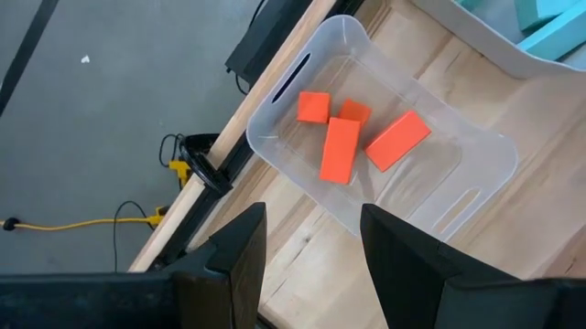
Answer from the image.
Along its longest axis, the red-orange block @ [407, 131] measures 6.0 cm.
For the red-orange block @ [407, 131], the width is 3.1 cm.
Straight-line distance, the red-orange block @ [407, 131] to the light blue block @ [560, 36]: 14.6 cm.
